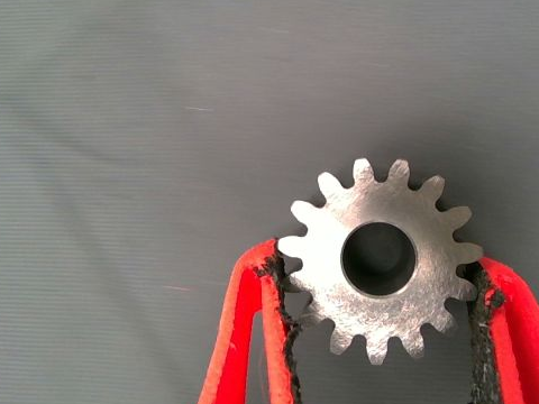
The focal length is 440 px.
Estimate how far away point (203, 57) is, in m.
0.12
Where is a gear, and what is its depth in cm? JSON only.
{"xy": [377, 315], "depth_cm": 8.3}
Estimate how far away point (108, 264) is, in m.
0.12
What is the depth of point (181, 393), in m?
0.11
